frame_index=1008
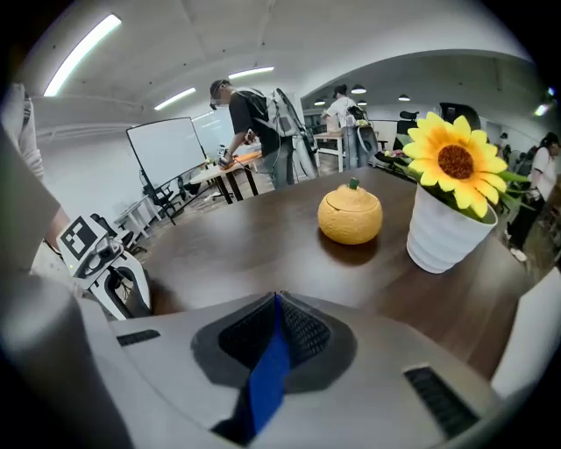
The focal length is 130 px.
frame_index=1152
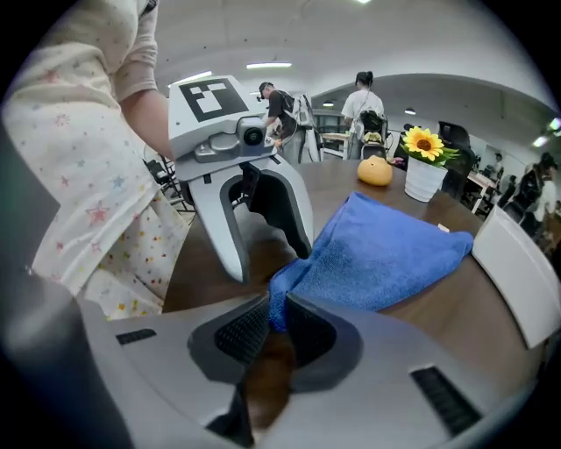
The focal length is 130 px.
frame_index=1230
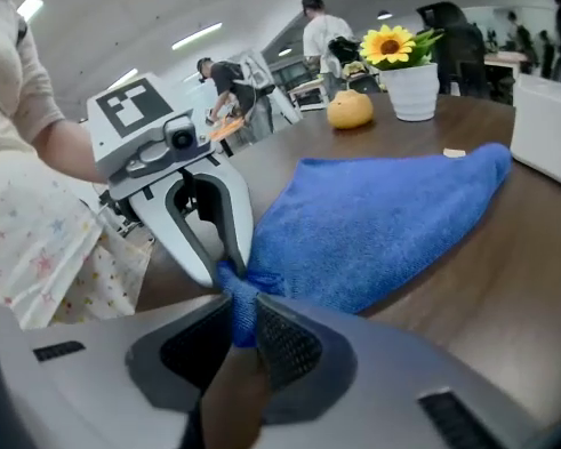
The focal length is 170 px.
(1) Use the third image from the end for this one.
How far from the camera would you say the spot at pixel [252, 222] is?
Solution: ~0.289 m
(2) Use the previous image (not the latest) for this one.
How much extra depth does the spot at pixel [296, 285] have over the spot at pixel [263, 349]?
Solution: ~0.041 m
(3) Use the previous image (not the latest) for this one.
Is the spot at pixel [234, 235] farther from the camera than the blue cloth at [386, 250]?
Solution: no
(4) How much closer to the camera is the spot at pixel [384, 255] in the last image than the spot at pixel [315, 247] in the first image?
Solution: 0.077 m
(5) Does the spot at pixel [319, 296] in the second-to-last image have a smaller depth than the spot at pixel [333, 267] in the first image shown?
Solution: yes
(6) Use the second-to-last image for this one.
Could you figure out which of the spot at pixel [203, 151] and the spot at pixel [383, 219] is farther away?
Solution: the spot at pixel [383, 219]
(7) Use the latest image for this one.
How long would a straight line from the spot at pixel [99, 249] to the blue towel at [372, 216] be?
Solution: ~0.295 m
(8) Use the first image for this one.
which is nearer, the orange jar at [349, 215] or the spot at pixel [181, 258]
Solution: the orange jar at [349, 215]
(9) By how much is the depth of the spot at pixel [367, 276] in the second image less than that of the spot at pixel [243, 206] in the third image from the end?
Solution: 0.238 m
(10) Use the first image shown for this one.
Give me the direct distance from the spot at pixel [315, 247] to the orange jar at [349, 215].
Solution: ~0.071 m
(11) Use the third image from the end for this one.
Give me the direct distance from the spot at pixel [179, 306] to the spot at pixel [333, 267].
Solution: ~0.236 m
